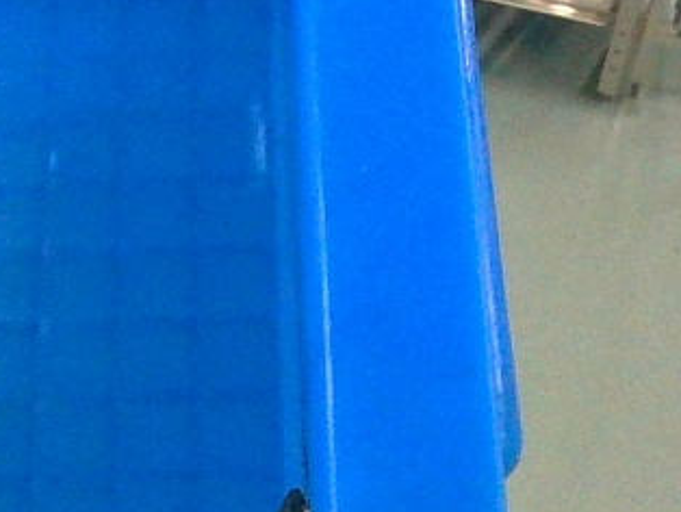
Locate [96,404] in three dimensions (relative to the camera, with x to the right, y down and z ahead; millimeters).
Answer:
(-65, 40, 227)

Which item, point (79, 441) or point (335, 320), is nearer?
point (335, 320)

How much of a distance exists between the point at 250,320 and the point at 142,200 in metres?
0.046

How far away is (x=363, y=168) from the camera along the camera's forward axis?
8.0 cm

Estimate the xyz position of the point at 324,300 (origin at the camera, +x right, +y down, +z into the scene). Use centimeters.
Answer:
(-0.2, 0.4, 7.5)

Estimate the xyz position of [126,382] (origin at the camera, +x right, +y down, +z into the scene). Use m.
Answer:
(-0.058, 0.034, 0.230)

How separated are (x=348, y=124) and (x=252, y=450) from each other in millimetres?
165

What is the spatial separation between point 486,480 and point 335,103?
0.037 metres

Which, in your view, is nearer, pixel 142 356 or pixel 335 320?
pixel 335 320

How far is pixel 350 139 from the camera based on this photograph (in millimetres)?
81

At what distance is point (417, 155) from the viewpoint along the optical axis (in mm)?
81

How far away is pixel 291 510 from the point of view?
7.8 cm

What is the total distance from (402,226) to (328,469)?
2.2 centimetres

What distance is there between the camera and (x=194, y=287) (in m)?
0.243

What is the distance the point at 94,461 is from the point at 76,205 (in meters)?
0.072

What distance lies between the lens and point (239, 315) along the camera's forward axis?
0.800 ft

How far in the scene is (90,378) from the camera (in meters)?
0.229

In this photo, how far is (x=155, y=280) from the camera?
241 millimetres

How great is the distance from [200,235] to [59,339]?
49mm

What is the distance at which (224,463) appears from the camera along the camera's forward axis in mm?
229
